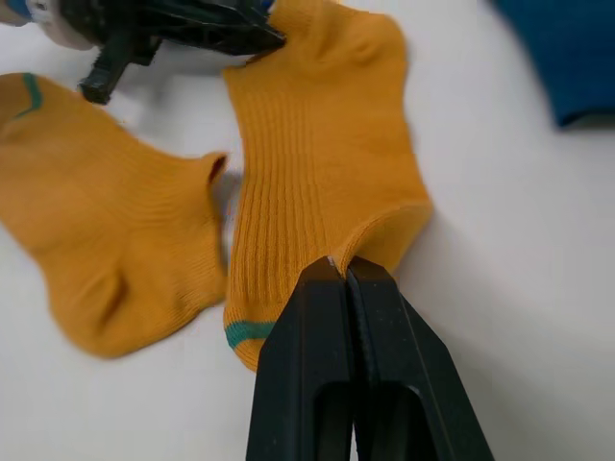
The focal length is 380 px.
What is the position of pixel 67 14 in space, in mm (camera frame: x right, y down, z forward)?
(-119, -106, 185)

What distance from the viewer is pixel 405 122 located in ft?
0.575

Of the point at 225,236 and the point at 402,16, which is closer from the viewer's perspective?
the point at 225,236

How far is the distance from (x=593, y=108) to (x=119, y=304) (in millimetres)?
204

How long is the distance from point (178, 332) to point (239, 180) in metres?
0.071

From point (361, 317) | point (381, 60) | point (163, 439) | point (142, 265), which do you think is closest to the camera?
point (361, 317)

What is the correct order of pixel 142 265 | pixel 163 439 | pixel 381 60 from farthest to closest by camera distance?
pixel 381 60 > pixel 142 265 > pixel 163 439

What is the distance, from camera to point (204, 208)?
16.3cm

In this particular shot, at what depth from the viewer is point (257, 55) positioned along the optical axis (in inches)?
8.28

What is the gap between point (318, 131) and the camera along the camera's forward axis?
177 millimetres

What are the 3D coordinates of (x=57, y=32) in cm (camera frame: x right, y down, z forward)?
(-12.8, -10.1, 19.1)

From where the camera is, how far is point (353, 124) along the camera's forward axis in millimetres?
175

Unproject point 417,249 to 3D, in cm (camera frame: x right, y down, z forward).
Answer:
(4.2, 0.8, 14.2)

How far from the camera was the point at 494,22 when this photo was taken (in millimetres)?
193

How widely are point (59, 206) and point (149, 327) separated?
85mm

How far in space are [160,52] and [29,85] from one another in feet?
0.273

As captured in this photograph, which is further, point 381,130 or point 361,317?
point 381,130

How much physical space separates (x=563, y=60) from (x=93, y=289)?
0.221 m

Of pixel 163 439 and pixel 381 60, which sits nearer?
pixel 163 439

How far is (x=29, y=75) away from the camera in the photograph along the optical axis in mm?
235

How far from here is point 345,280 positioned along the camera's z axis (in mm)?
80

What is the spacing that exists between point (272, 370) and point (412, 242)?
96 millimetres

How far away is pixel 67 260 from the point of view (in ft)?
0.535
